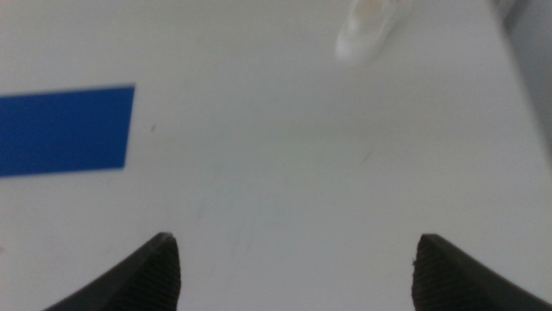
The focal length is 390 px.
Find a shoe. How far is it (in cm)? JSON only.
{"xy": [370, 27], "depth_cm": 42.6}
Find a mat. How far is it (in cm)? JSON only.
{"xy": [65, 130], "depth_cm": 40.7}
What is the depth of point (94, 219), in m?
0.357
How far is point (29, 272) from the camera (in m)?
0.339
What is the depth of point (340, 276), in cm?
31.8
